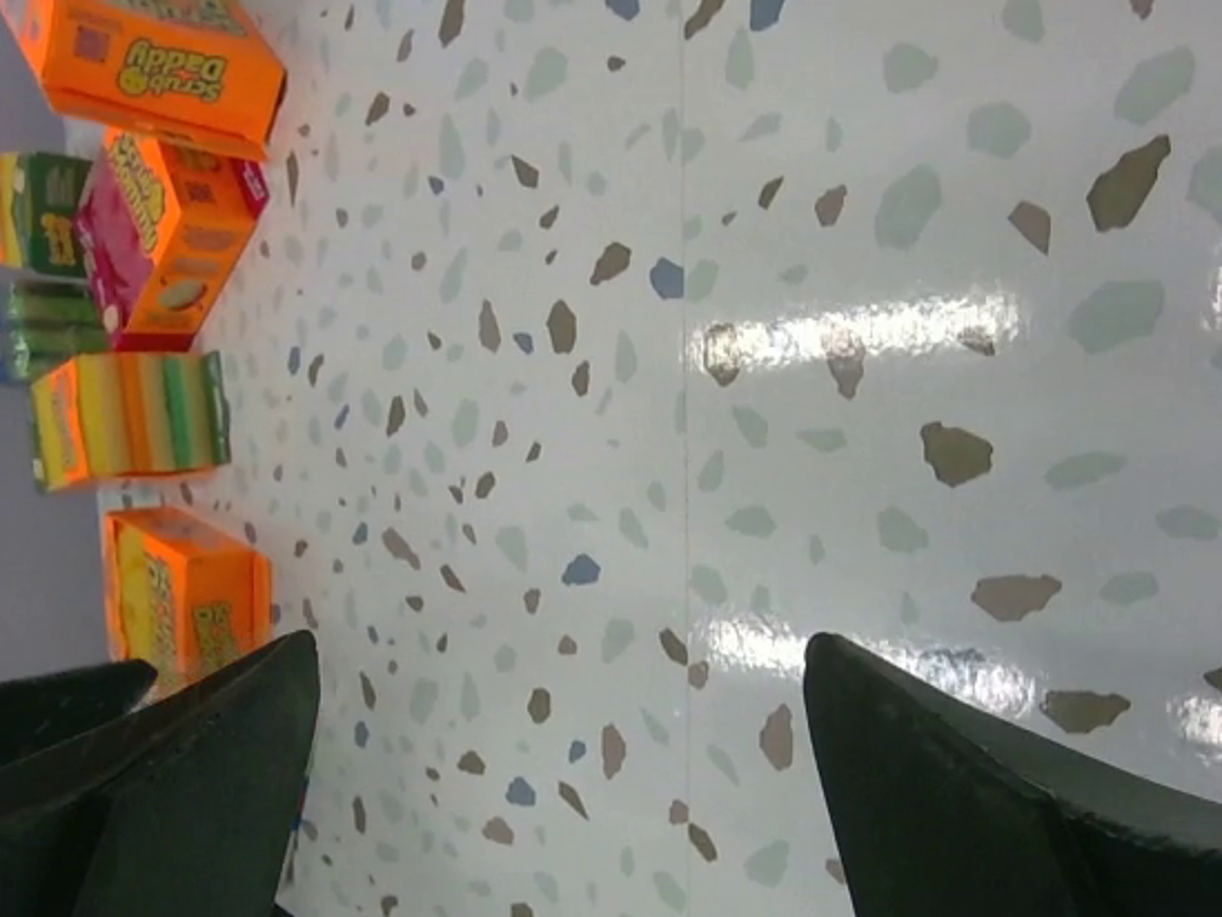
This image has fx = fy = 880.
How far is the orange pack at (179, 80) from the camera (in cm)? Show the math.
True span ≈ 10.7 cm
Edges: (38, 80), (283, 80)
Span in the image = 283 - 38 = 245 px
Depth = focal length · true span / span in the image = 880 · 10.7 / 245 = 38.4 cm
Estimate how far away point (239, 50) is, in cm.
41.1
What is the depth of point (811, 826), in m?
0.264
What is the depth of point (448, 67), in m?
0.343
